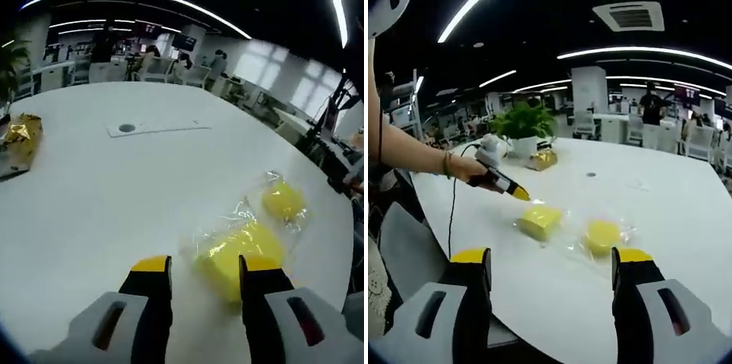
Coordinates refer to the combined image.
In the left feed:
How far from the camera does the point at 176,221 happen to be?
0.21 m

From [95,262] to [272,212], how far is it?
0.923 ft

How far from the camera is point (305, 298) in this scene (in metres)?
0.04

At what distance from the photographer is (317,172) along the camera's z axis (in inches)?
19.35

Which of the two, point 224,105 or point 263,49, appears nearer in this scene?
point 224,105

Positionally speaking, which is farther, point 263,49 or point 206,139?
point 263,49

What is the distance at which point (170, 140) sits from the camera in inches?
13.95

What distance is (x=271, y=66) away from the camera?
332.2 cm

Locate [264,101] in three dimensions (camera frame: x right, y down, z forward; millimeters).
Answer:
(2341, -2393, 3856)

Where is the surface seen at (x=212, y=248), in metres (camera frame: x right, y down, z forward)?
(0.029, 0.066, 0.148)

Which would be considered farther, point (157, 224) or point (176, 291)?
point (157, 224)

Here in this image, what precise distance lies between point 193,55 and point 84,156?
6773 mm

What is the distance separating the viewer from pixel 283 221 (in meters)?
0.24

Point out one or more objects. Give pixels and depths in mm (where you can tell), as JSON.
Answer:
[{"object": "shiny gold packet", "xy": [19, 140]}, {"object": "white table", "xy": [111, 204], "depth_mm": 202}]

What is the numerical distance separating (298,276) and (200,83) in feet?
10.69

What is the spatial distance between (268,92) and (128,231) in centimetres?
516.1

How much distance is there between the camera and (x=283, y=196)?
240 millimetres

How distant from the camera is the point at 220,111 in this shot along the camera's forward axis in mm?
638
